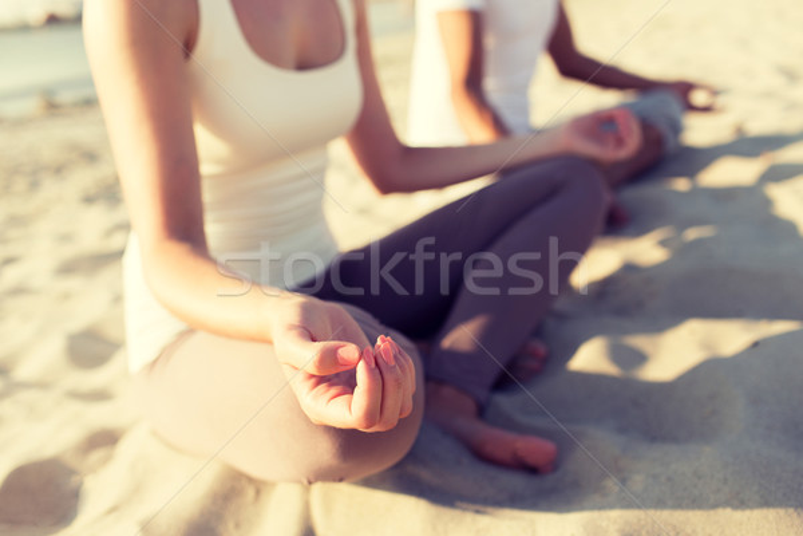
Query: How far from the camera would you say the gray leggings at (447, 315) is (metres)? Number only.
Result: 1.28
